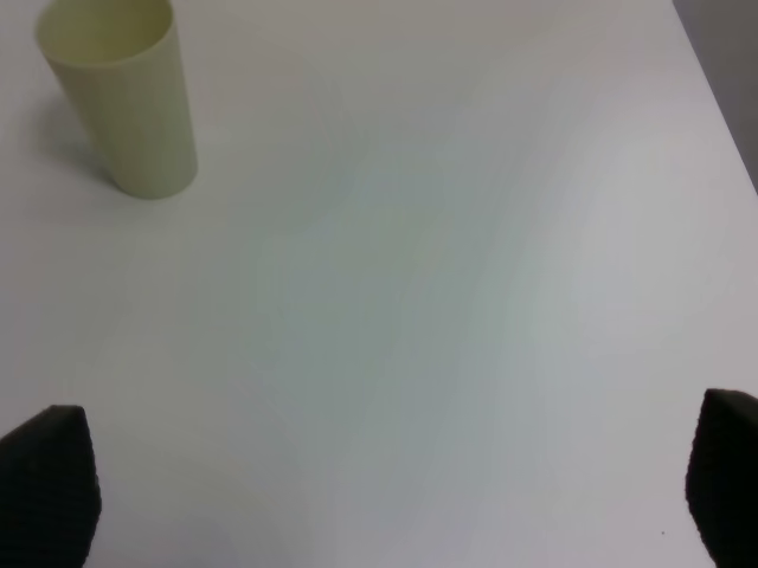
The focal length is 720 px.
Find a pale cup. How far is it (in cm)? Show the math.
Pixel: (119, 101)
Endpoints: (73, 105), (186, 86)
Apparent span = √((186 - 73)² + (105 - 86)²) = 115 px
Actual span ≈ 6.1 cm
Distance from the camera = focal length × actual span / apparent span = 720 × 6.1 / 115 = 38.2 cm
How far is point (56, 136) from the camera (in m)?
0.492
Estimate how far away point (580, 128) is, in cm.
53.5
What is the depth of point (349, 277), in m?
0.436
